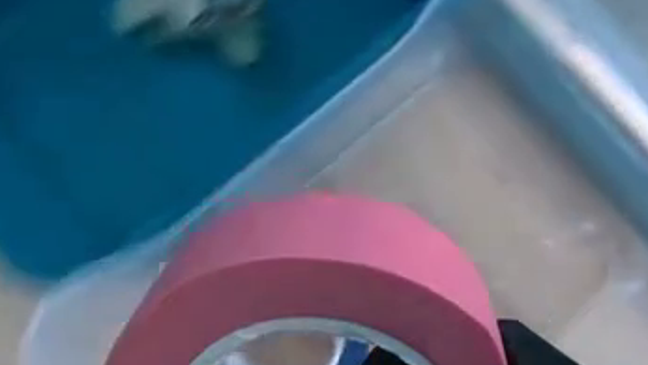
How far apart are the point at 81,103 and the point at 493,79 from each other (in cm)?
17.4

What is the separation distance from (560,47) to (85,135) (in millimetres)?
192

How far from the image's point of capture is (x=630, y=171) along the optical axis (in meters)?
0.242

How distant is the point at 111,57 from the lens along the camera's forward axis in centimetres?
26.9

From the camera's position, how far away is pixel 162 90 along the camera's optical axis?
266mm

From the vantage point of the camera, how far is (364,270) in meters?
0.079

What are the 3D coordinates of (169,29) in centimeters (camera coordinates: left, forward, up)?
(6.2, 26.5, 6.2)

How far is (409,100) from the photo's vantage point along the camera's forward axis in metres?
0.267

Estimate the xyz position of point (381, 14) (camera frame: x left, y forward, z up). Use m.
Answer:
(-0.026, 0.271, 0.073)

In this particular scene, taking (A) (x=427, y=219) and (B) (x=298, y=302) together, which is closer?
(B) (x=298, y=302)

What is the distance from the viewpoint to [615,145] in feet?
0.775

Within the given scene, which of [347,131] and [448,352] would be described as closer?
[448,352]

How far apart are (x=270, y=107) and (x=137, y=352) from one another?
0.187m

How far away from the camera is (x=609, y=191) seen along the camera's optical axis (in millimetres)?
257

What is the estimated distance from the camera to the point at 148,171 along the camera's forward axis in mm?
260

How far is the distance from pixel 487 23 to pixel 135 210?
0.528ft

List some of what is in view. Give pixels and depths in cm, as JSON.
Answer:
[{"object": "pink tape roll", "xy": [306, 352], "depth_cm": 23.8}]
